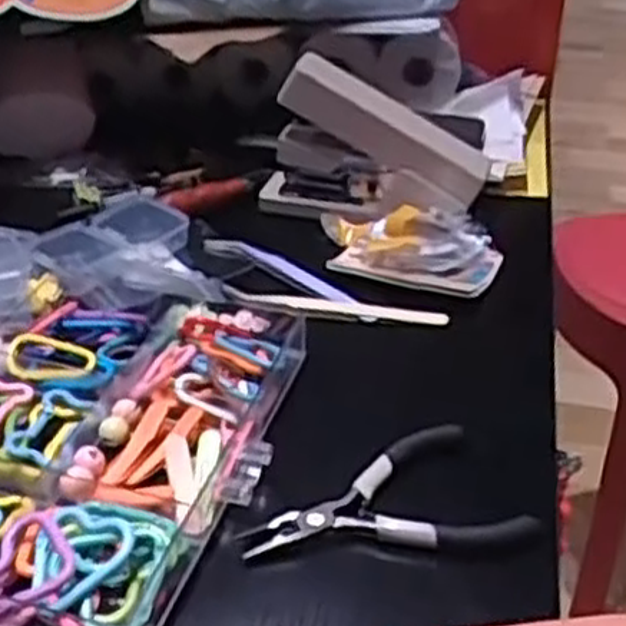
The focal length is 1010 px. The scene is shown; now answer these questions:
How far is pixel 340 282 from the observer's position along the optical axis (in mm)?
551

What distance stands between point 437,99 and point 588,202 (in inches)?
57.11

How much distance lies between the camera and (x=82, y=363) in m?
0.47

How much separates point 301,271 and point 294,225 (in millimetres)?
71

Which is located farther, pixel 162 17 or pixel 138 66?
pixel 138 66

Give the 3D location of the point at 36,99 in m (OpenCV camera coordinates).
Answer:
(-0.180, -0.139, 0.653)

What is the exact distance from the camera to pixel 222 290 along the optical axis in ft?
1.78

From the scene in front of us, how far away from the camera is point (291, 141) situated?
614 mm

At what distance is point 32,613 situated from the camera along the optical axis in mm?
356

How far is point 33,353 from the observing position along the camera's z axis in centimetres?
47.8

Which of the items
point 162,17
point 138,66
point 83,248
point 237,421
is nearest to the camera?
point 237,421

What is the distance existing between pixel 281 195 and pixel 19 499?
29.3 cm

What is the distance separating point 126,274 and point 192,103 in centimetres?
21.1

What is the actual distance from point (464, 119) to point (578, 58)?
6.165 ft

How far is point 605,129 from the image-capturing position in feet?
7.35

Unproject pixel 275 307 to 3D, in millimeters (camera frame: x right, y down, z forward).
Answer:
(-20, -3, 529)

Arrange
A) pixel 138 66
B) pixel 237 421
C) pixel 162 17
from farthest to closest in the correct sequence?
pixel 138 66, pixel 162 17, pixel 237 421

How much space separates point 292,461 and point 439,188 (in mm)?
197

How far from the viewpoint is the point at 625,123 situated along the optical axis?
7.444 feet

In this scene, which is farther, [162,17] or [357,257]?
[162,17]

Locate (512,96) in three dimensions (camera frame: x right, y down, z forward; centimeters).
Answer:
(13.4, -14.6, 69.1)

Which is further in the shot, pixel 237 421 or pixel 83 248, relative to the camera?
pixel 83 248

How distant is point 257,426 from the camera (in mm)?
441
